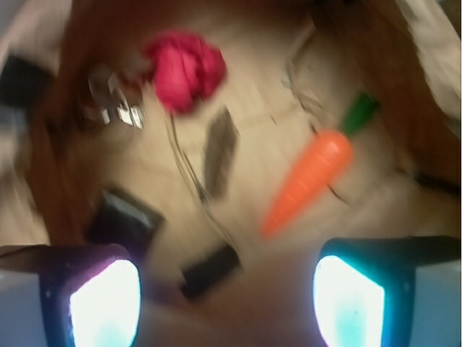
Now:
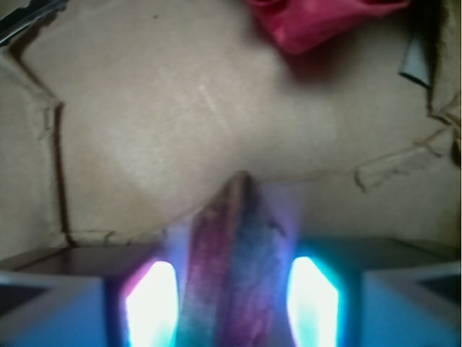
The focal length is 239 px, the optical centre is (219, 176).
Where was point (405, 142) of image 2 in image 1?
[285, 108]
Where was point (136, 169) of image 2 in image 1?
[199, 127]
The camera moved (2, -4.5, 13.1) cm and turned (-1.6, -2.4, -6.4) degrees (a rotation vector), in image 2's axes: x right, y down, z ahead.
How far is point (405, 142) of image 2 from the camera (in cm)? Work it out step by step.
Match in image 1: (285, 108)
Lens distortion: too large to triangulate
Depth by eye ≈ 5.9 cm
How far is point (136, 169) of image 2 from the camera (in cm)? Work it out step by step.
Match in image 1: (199, 127)
Lens distortion: small
Corrected for the turn = (199, 127) rotated by (1.6, 2.4, 6.4) degrees = (215, 119)
Shift in x = 215 - 136 = 79 px
Pixels from centre = 215 - 219 = -4 px
Depth = (focal length * move right - pixels from centre * move ahead) / shift = (239 * 2 - (-4) * 13.1) / 79 = (478 - (-52.4)) / 79 = 530.4 / 79 = 6.7 cm
